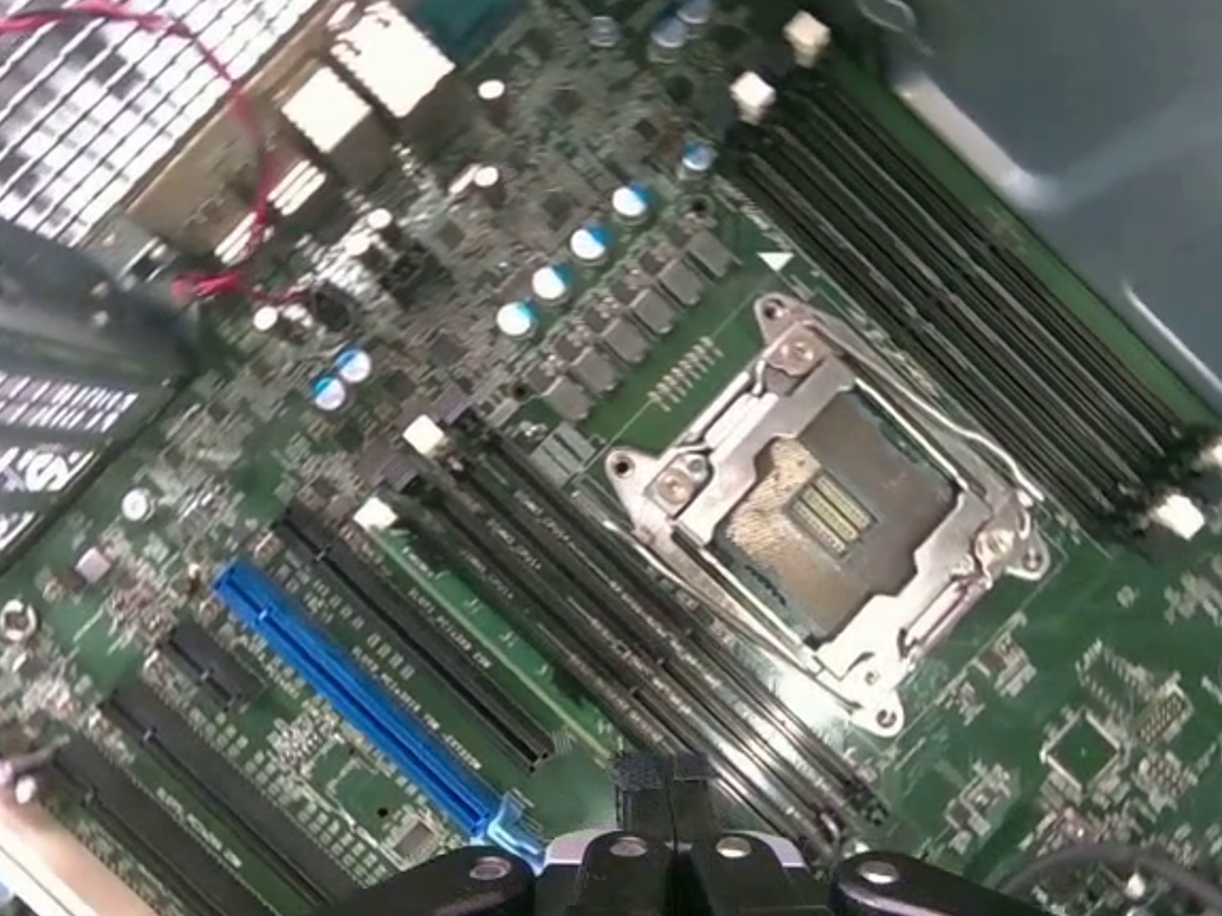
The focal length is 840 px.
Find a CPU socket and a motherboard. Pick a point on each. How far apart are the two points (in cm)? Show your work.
CPU socket: pixel (838, 515), depth: about 21.7 cm
Motherboard: pixel (653, 411), depth: about 21.8 cm
Gap in the image plane: about 5.5 cm
Depth gap = 21.8 - 21.7 = 0.1 cm
Distance = sqrt(gap in the image plane^2 + depth gap^2) = sqrt(5.5^2 + 0.1^2) = 5.5 cm
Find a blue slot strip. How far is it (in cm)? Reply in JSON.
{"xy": [251, 596], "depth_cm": 20.5}
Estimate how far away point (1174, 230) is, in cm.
18.8
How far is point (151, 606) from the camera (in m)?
0.215
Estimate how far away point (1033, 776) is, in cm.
22.0
